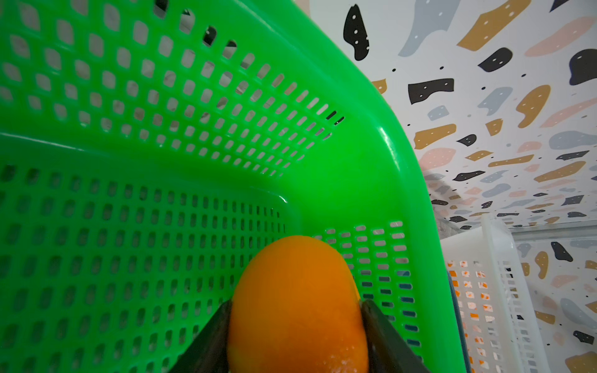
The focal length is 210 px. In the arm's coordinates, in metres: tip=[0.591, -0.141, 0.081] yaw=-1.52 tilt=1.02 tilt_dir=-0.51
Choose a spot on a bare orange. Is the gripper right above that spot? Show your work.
Bare orange: at (297, 303)
Spot straight below the gripper: (295, 312)
Offset right in the image: about -0.014 m
Offset up in the image: about 0.007 m
Image right, in the arm's axes = (cos(yaw), sin(yaw)) = (cos(-1.52), sin(-1.52)) = (0.051, -0.999)
Image up, in the arm's axes = (-sin(yaw), cos(yaw)) = (0.999, 0.051)
Move = offset right * image right + offset up * image up = -0.014 * (0.051, -0.999) + 0.007 * (0.999, 0.051) = (0.006, 0.014) m
Goal = tip + move = (0.591, -0.141) + (0.006, 0.014) = (0.597, -0.127) m
Length of the move = sqrt(0.006^2 + 0.014^2) = 0.015 m
Lined up (within 0.02 m)? 0.015 < 0.02, so yes
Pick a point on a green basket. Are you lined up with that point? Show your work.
Green basket: at (372, 168)
Spot straight below the gripper: (295, 312)
Offset right in the image: about 0.038 m
Offset up in the image: about 0.070 m
Image right, in the arm's axes = (cos(yaw), sin(yaw)) = (cos(-1.52), sin(-1.52)) = (0.051, -0.999)
Image up, in the arm's axes = (-sin(yaw), cos(yaw)) = (0.999, 0.051)
Move = offset right * image right + offset up * image up = 0.038 * (0.051, -0.999) + 0.070 * (0.999, 0.051) = (0.072, -0.034) m
Goal = tip + move = (0.591, -0.141) + (0.072, -0.034) = (0.663, -0.175) m
Length of the move = sqrt(0.072^2 + (-0.034)^2) = 0.080 m
Lined up (within 0.02 m)? 0.080 >= 0.02, so no
